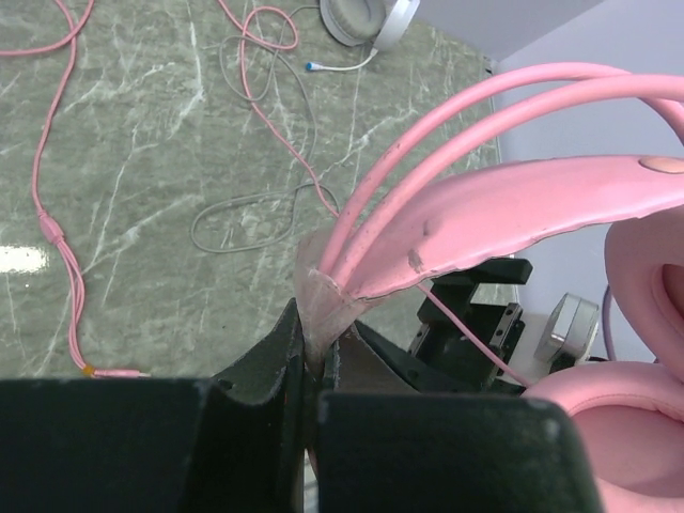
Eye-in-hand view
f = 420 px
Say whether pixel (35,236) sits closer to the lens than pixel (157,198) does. Yes.
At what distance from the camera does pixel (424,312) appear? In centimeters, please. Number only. 38.7
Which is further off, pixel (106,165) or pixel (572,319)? pixel (106,165)
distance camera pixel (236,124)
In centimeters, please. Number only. 54.1
